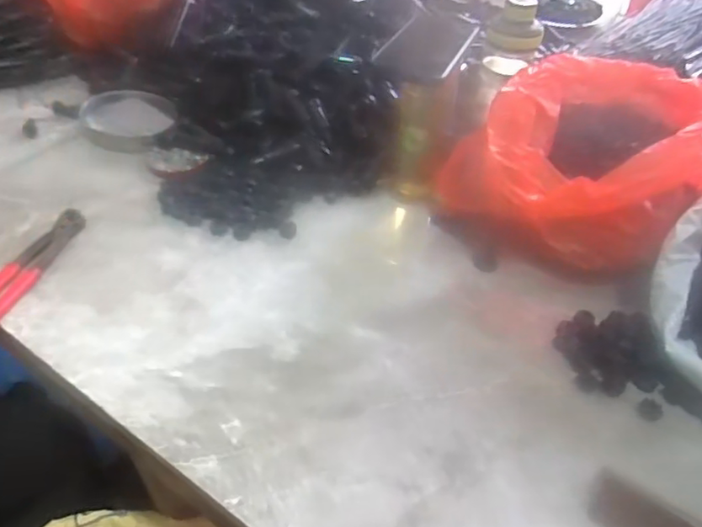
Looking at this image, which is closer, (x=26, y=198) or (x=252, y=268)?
(x=252, y=268)

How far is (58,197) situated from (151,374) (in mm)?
313

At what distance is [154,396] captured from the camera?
50.1cm

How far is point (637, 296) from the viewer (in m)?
0.573

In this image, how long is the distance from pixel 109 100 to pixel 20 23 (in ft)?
0.790

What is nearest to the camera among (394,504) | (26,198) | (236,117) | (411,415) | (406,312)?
(394,504)

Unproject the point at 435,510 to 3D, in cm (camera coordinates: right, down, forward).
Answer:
(6.4, 18.8, 43.3)

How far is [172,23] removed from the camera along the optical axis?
2.947ft

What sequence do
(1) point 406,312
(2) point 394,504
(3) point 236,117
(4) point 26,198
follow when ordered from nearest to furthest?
1. (2) point 394,504
2. (1) point 406,312
3. (4) point 26,198
4. (3) point 236,117

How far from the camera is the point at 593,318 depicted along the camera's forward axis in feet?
1.918

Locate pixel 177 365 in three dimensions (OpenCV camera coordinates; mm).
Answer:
(-159, 94, 527)

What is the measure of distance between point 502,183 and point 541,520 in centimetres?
33.2

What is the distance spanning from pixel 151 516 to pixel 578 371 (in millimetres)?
462

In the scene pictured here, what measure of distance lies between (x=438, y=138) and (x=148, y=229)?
35.5 centimetres

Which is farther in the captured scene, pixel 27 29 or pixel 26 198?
pixel 27 29

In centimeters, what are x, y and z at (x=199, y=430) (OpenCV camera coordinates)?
(-12.6, 13.9, 47.7)

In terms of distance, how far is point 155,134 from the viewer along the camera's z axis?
2.608 feet

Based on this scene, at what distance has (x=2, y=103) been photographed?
34.02 inches

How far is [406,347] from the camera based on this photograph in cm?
55.4

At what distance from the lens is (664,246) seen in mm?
556

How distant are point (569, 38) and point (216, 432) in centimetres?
101.7

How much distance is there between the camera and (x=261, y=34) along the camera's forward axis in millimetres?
858
